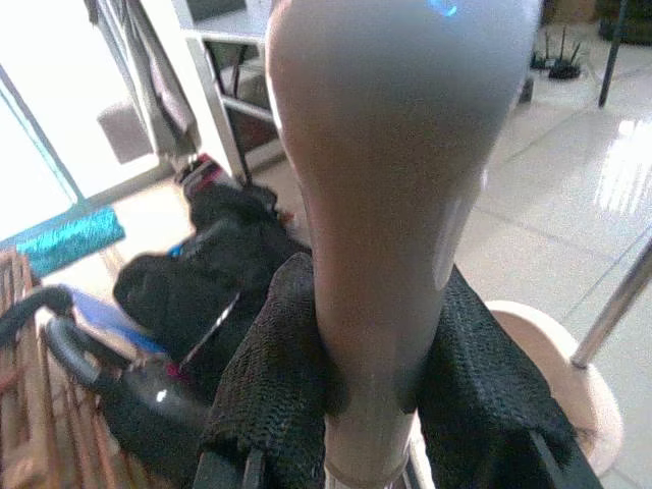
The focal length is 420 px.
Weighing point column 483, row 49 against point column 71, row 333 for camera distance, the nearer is point column 483, row 49.
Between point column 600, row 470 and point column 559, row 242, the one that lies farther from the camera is point column 559, row 242.
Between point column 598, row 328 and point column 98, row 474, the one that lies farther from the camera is point column 98, row 474.
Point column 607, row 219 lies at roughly 116.4 cm from the camera.
